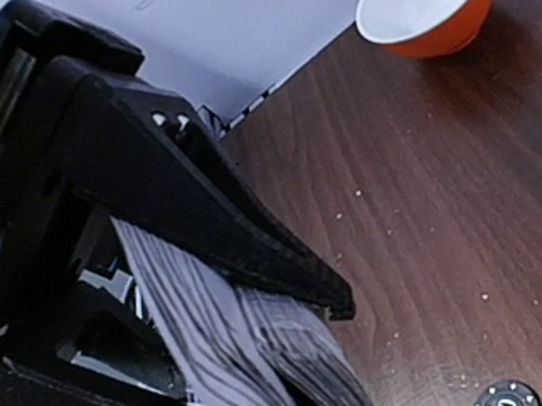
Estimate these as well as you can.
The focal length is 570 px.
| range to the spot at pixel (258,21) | 23.7 inches. |
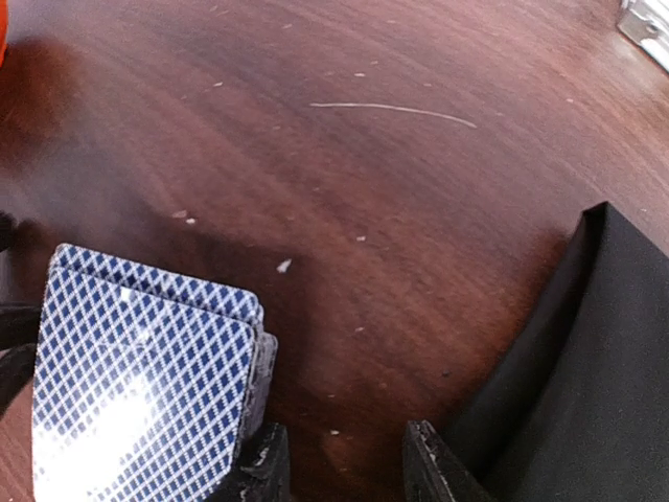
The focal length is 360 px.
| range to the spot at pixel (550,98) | 4.3 inches. |
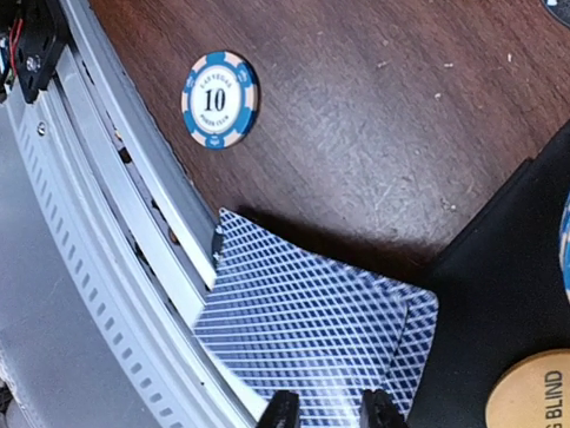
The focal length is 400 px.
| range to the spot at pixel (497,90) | 4.0 inches. |
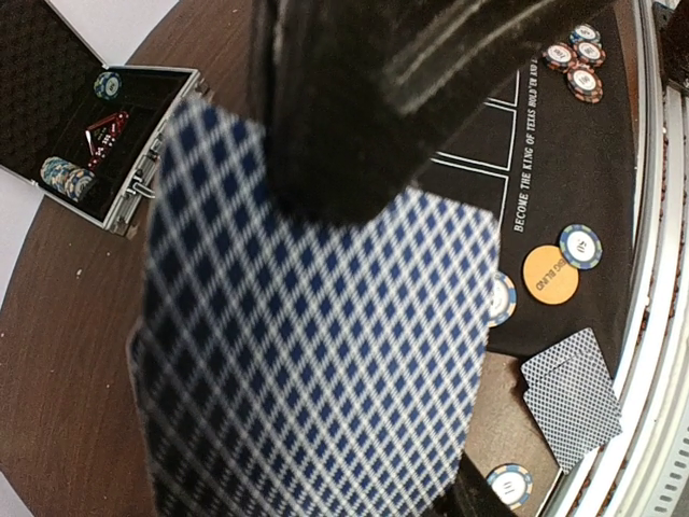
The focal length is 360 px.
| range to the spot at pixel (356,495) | 2.1 inches. |
